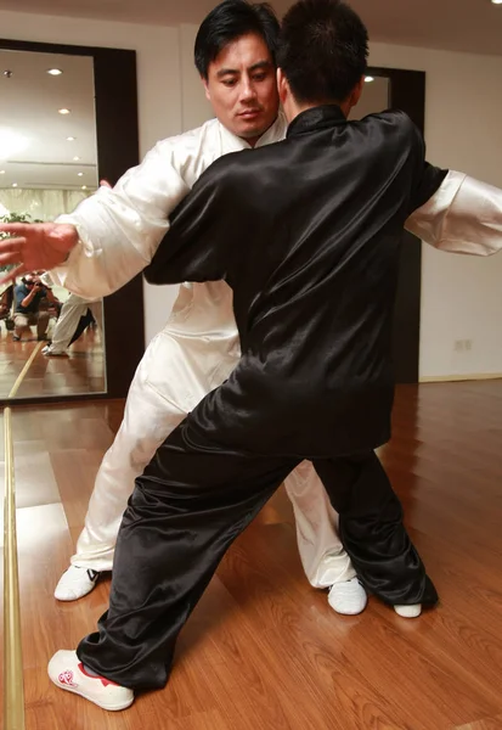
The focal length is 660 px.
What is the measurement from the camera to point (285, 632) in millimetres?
1635

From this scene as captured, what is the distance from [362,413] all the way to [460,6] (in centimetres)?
433

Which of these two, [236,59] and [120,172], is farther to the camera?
[120,172]

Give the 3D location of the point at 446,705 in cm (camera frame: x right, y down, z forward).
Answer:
(40, 70, 135)

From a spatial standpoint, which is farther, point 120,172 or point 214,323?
point 120,172

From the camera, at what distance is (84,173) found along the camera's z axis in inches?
183

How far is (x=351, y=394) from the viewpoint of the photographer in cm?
131

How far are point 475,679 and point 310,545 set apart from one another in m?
0.55

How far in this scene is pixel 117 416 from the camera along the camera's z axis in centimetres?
425

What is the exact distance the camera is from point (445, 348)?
565 centimetres

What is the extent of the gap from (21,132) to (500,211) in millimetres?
3990

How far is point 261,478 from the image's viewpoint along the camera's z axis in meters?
1.45

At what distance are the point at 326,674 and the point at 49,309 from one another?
3809 mm

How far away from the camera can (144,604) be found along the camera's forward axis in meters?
1.39

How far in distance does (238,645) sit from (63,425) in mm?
2683

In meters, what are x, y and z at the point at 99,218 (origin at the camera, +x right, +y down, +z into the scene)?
(-0.30, -0.28, 1.28)

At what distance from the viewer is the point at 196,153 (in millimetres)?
1469

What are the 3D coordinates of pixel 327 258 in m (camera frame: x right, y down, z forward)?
(0.14, -0.20, 1.24)

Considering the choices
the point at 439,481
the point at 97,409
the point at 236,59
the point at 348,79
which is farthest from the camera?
the point at 97,409

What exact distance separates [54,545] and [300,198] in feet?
4.96

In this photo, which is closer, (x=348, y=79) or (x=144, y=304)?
(x=348, y=79)

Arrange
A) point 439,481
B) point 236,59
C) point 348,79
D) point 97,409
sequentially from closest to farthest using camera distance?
point 348,79, point 236,59, point 439,481, point 97,409

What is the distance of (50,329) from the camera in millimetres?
4777
